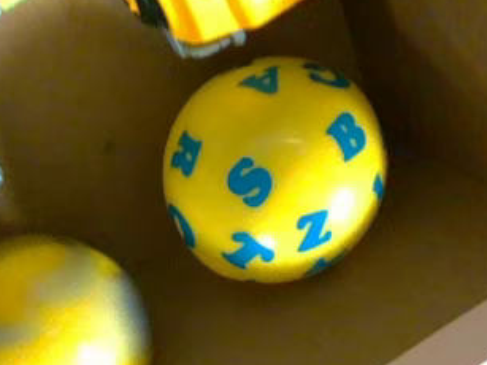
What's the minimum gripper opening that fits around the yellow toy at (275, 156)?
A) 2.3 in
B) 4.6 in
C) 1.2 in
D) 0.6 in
A
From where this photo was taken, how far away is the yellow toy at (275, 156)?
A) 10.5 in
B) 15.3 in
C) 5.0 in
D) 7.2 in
C
